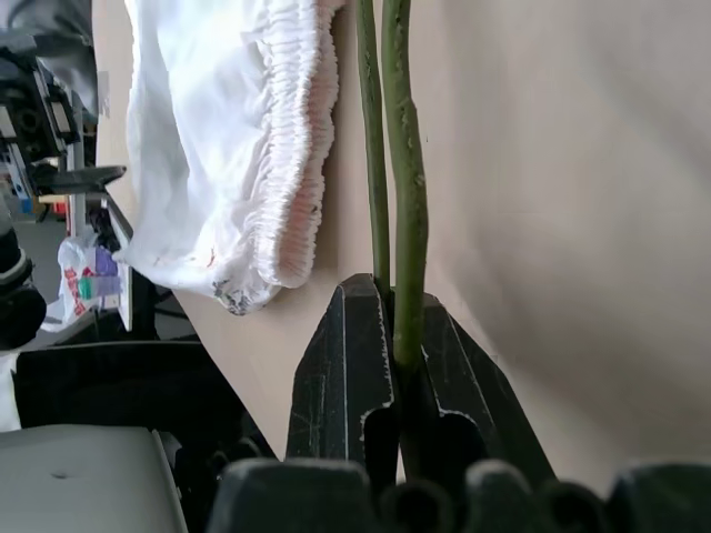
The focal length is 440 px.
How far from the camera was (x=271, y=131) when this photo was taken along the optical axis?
169 mm

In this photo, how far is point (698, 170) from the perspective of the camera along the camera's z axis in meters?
0.078

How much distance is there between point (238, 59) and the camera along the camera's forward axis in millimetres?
179

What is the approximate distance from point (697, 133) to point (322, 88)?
0.357 ft

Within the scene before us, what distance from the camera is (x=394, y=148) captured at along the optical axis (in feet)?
0.199

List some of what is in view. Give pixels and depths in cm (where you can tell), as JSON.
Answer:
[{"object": "waistband", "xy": [294, 167], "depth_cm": 15.7}, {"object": "wire", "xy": [398, 133]}]

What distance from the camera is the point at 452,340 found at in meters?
0.069

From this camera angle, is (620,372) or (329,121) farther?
(329,121)

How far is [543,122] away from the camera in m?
0.100

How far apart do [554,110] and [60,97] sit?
1.003 ft

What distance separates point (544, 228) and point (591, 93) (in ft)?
0.098

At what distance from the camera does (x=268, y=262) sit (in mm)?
162

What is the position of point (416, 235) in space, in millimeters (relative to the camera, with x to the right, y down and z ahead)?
(9, -4, 61)

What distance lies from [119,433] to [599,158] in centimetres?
34.1

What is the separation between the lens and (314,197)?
0.515ft

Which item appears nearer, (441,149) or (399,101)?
(399,101)

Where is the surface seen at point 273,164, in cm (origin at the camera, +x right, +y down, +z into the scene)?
(-2.9, -3.8, 16.6)

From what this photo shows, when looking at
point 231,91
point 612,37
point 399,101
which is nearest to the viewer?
point 399,101
